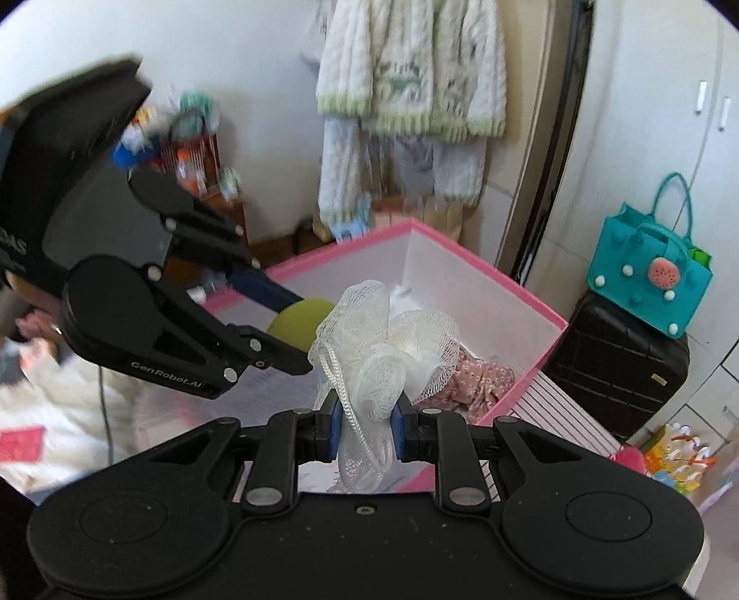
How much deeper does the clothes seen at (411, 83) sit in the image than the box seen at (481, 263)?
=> The clothes seen at (411, 83) is farther by 38.8 centimetres.
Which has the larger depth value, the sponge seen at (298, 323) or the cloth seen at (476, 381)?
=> the cloth
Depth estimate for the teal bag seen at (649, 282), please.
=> 57.1 centimetres from the camera.
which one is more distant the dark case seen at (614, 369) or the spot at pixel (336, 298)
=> The dark case seen at (614, 369), I'd say.
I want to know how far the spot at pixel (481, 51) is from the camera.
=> Roughly 70.9 centimetres.
